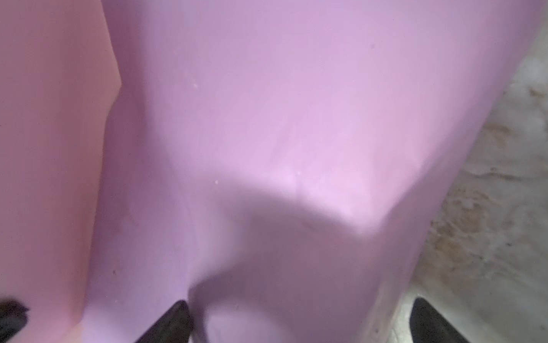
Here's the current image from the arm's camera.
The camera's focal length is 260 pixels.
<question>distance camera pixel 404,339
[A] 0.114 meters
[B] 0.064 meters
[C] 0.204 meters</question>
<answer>[A]</answer>
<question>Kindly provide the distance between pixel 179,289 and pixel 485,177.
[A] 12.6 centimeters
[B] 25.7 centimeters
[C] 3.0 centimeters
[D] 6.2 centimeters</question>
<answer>[A]</answer>
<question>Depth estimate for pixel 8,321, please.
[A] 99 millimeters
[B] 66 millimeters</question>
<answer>[A]</answer>
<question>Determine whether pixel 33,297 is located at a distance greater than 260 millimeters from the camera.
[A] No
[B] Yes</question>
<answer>[A]</answer>
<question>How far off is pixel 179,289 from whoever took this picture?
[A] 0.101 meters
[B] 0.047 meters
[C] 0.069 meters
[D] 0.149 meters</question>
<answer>[A]</answer>
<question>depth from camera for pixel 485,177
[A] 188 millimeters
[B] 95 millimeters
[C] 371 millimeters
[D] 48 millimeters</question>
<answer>[B]</answer>
